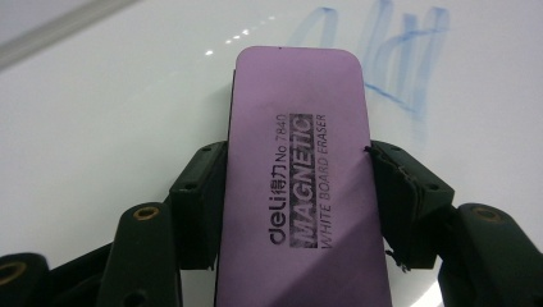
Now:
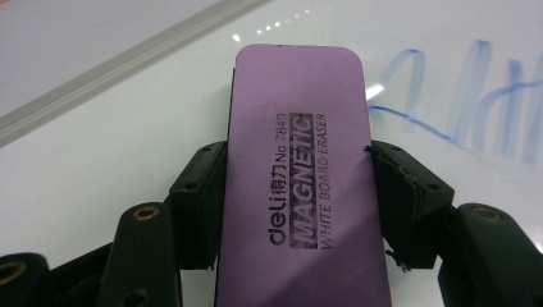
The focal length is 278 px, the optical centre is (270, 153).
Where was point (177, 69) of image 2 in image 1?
[112, 33]
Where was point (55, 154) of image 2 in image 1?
out of view
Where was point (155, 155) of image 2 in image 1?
[90, 109]
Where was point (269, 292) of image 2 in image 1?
moved
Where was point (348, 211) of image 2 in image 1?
moved
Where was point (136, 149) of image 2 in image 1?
[70, 104]
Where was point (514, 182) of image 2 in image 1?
[410, 111]
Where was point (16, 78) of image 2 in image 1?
out of view
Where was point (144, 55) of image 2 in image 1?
[78, 22]
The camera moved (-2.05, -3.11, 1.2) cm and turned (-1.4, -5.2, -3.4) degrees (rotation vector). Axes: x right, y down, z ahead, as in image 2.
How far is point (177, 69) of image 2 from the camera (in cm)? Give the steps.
Match in image 1: (112, 33)
Lens distortion: small
Without the rotation = (112, 33) rotated by (1.4, 5.2, 3.4) degrees = (149, 22)
Shift in y = 22 − 69 = -47 px
Pixels from centre = 22 − 153 = -131 px
Depth = (focal length × move down − pixels from centre × move ahead) / shift = (278 × (-3.11) − (-131) × 1.2) / (-47) = (-864.58 − (-157.2)) / (-47) = -707.38 / (-47) = 15.1 cm
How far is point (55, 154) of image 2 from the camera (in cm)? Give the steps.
Match in image 1: out of view, so can't triangulate
Depth ≈ 13.5 cm
